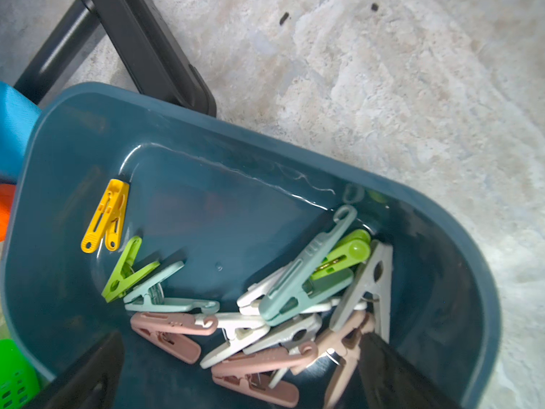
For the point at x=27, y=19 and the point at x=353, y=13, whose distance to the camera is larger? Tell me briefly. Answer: The point at x=27, y=19 is more distant.
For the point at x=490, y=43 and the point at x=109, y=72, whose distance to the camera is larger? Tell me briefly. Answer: The point at x=109, y=72 is more distant.
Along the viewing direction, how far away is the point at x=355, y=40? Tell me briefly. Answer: About 16.8 centimetres from the camera.
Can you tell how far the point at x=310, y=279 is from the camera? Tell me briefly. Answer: 15.3 centimetres or so.
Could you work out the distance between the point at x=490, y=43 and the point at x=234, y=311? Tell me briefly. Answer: About 22.2 centimetres.
